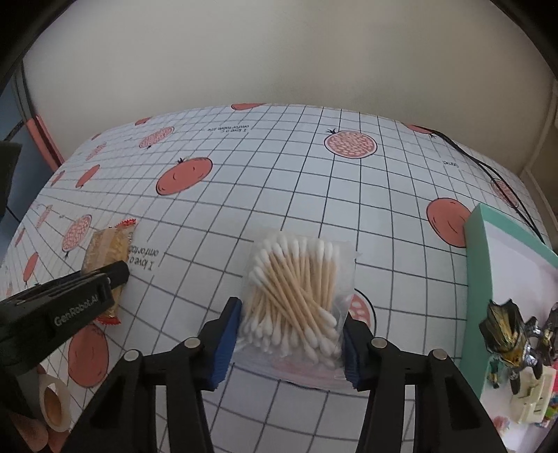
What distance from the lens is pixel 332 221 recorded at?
166 millimetres

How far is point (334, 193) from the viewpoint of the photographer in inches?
7.17

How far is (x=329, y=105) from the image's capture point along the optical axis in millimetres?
355

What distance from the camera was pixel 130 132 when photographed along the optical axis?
35.4 cm

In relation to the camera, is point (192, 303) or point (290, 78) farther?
point (290, 78)

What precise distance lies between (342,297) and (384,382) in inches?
1.90

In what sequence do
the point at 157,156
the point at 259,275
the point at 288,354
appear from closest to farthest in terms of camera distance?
the point at 288,354
the point at 259,275
the point at 157,156

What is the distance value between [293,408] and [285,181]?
7.16 inches

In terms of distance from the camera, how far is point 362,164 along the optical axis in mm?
204

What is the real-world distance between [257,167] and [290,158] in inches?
1.47

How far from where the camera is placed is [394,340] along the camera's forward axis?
0.112 m

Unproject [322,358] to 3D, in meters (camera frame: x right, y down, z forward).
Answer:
(0.018, 0.051, 0.086)

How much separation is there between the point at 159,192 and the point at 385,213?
0.753 feet

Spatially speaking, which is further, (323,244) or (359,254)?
(359,254)

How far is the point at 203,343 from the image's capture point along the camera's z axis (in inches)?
2.95

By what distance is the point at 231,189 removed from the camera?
195 mm

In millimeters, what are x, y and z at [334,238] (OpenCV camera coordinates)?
(38, -5, 156)

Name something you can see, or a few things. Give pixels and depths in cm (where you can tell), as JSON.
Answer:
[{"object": "green box", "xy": [478, 278]}, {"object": "cotton swab bag", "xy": [295, 299], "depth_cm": 10.0}]
